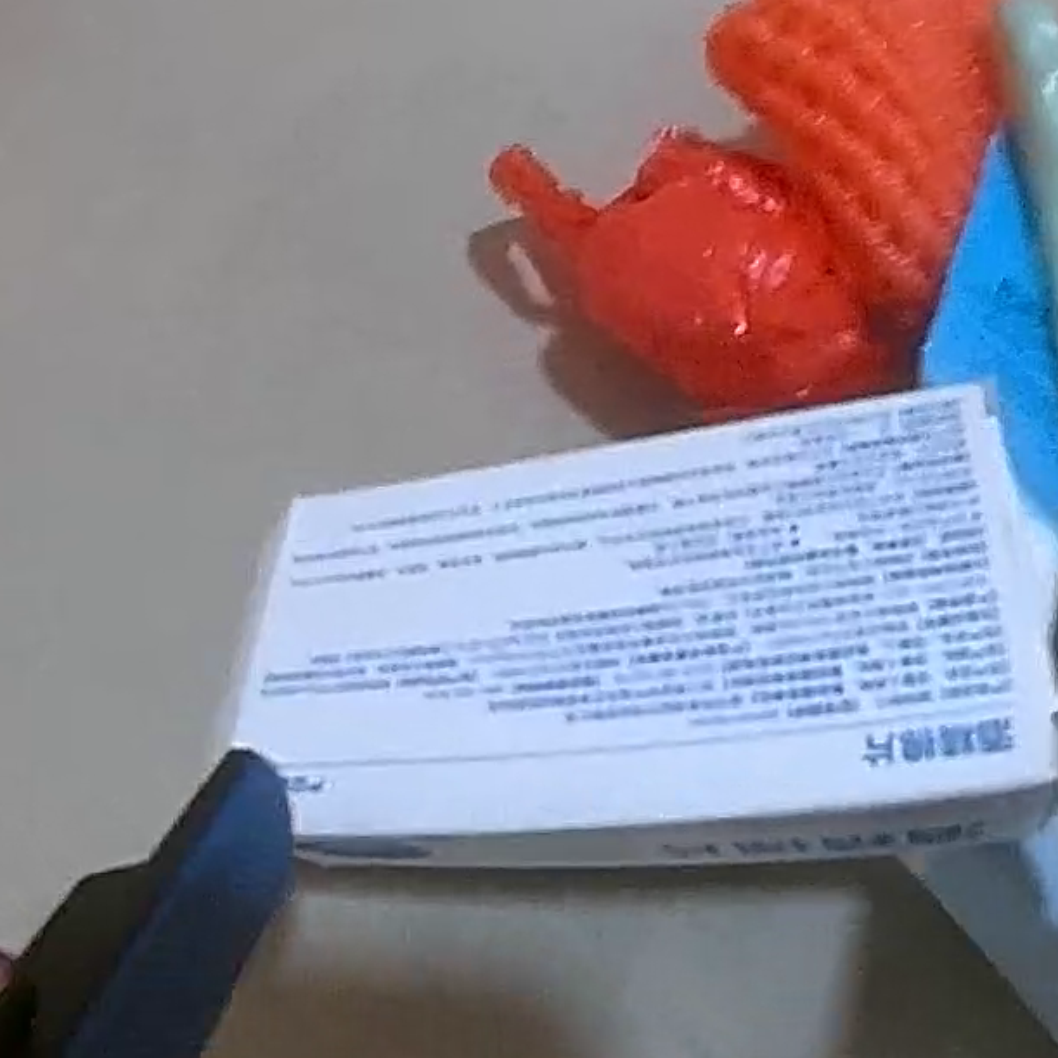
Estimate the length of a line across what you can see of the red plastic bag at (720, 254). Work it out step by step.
True span ≈ 4.6 cm
Edges: (601, 340), (804, 195)
Apparent span = √((804 - 601)² + (340 - 195)²) = 249 px
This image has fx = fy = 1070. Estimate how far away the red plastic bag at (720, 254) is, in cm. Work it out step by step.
Distance = focal length · true span / apparent span = 1070 · 4.6 / 249 = 19.8 cm
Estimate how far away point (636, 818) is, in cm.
11.3
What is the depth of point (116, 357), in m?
0.22
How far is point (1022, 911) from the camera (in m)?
0.12
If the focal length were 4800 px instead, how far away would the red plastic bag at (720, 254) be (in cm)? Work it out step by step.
Distance = focal length · true span / apparent span = 4800 · 4.6 / 249 = 88.7 cm
